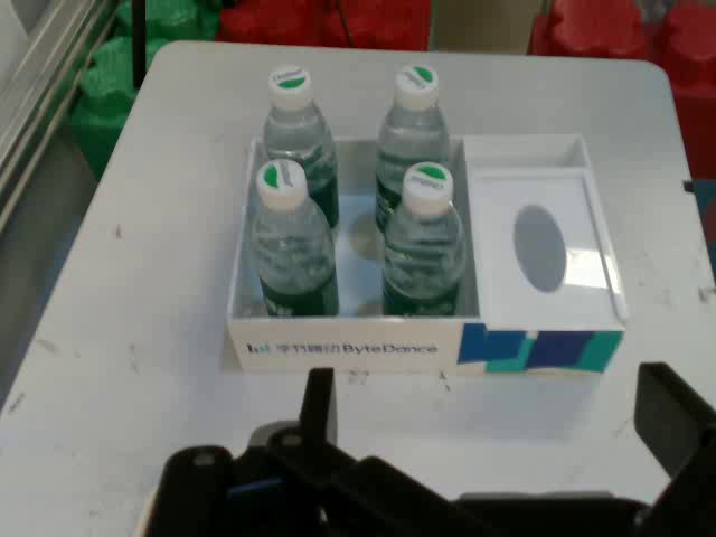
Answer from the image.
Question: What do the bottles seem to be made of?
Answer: Clear plastic

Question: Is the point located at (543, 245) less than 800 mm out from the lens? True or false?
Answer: true

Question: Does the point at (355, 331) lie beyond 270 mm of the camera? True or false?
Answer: true

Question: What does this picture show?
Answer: A black gripper is in front of a white table holding a white ByteDance box with four clear bottles with white caps standing in it.

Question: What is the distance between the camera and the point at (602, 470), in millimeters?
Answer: 512 mm

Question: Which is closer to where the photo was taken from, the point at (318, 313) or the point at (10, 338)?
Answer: the point at (318, 313)

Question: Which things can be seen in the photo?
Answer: There are four bottles, a white box with a lidded compartment, a white table, black gripper parts, and red and green objects in the background.

